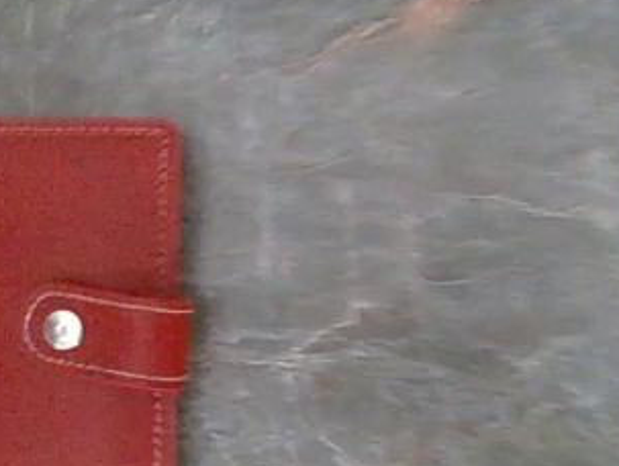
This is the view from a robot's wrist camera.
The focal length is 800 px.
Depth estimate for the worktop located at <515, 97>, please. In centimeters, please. Roughly 18.8 centimeters.
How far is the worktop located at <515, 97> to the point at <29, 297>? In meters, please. Roughly 0.125 meters.
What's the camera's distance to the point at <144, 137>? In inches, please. Roughly 7.6 inches.
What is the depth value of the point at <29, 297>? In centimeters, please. Roughly 19.1 centimeters.
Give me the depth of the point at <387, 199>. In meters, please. Roughly 0.194 meters.
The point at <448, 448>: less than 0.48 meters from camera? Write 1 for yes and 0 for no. 1
